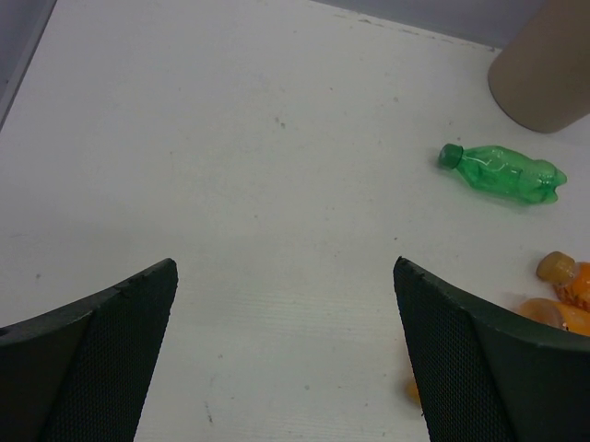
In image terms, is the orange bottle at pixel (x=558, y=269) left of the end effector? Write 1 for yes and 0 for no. 0
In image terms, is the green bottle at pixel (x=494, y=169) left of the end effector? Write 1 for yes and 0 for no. 0
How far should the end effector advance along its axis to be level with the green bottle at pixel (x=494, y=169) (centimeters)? 27.5 centimeters.
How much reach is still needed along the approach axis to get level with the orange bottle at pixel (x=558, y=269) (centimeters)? 17.0 centimeters.
